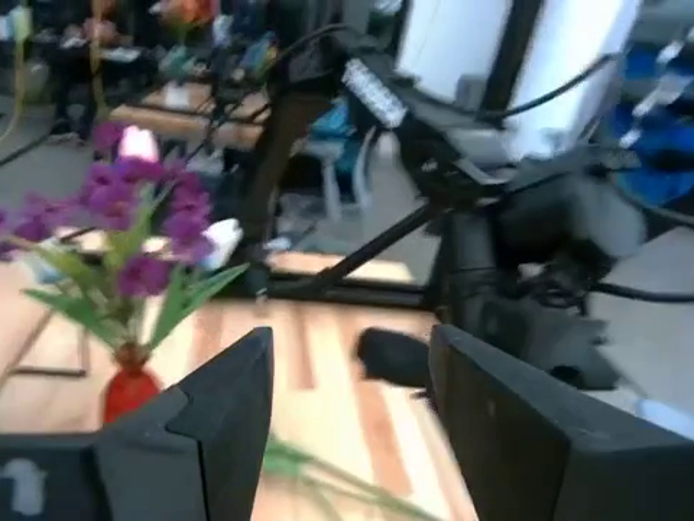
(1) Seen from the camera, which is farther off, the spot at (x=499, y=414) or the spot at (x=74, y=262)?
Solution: The spot at (x=74, y=262).
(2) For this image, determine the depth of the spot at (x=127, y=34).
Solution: 351 cm.
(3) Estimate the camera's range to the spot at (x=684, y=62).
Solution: 431 cm.
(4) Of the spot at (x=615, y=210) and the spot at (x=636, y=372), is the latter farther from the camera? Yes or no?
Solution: Yes.
